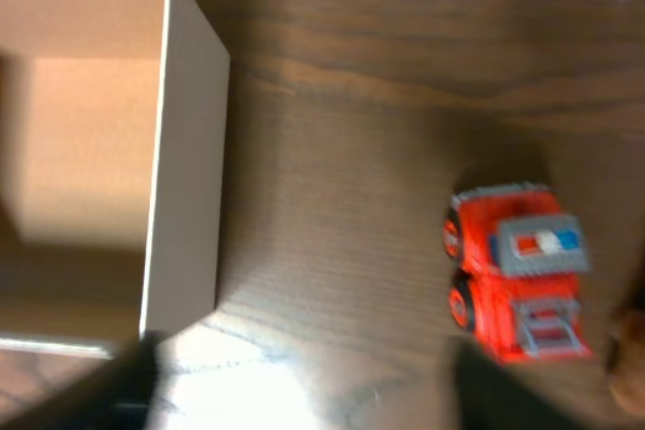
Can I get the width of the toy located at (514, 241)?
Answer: 7.4 cm
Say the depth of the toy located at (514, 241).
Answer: 19.5 cm
